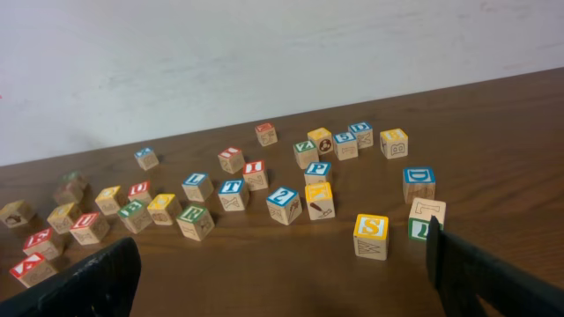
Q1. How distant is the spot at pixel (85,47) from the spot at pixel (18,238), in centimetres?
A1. ~37.3 cm

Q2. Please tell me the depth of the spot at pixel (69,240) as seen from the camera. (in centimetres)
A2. ~40.7 cm

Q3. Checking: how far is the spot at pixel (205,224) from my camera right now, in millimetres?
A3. ~355 mm

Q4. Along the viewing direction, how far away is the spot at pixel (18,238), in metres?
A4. ~0.439 m

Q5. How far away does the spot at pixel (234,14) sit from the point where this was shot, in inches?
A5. ~20.9 in

